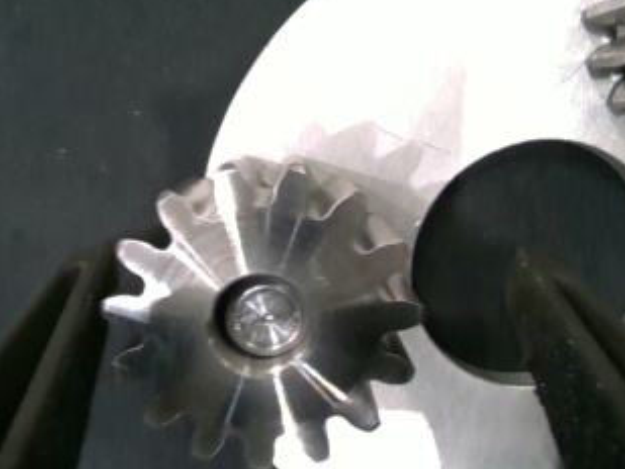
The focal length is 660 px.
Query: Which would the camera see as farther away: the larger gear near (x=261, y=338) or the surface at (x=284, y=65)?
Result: the surface at (x=284, y=65)
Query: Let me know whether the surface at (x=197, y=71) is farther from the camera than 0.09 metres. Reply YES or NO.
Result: YES.
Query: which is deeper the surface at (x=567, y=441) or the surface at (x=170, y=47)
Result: The more distant is the surface at (x=170, y=47).
